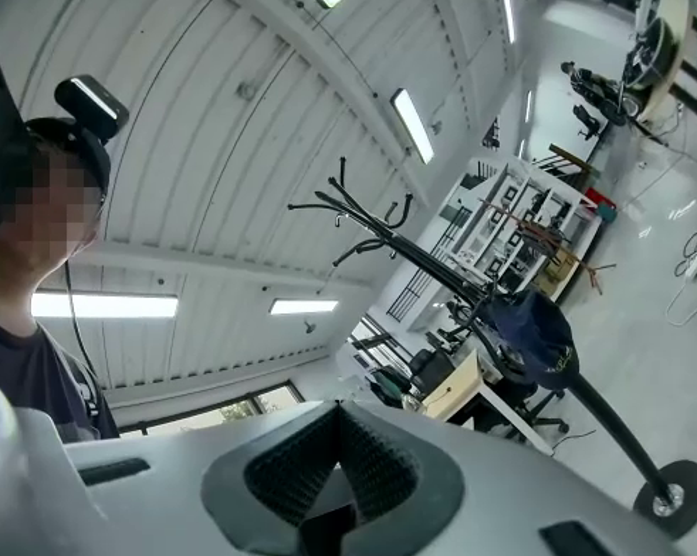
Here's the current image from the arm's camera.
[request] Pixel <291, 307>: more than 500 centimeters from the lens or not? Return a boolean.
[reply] false
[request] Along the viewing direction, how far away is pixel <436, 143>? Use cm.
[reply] 314 centimeters
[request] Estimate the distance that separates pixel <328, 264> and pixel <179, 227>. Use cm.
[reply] 204 centimeters
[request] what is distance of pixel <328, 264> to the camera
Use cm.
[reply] 319 centimeters
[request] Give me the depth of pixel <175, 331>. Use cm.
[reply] 192 centimeters
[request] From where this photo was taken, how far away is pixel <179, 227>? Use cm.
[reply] 147 centimeters
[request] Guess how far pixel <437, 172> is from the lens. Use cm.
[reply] 366 centimeters
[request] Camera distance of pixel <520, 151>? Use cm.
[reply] 503 centimeters
